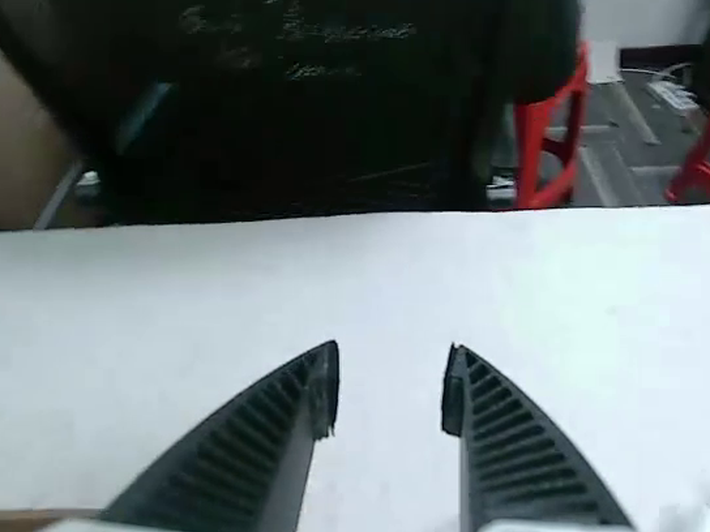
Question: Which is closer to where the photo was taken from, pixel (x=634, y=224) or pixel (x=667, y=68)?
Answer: pixel (x=634, y=224)

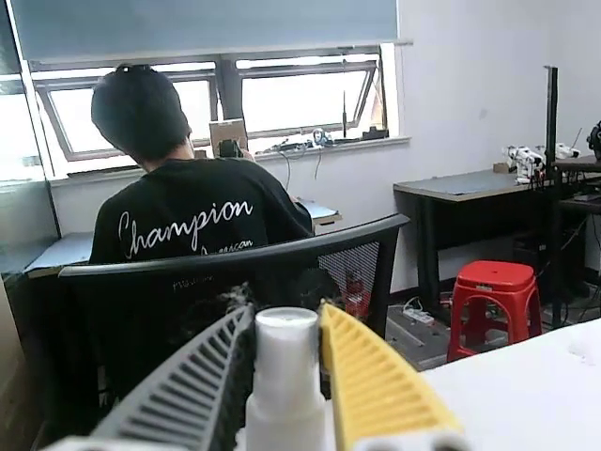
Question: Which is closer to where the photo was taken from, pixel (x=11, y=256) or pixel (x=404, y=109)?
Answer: pixel (x=11, y=256)

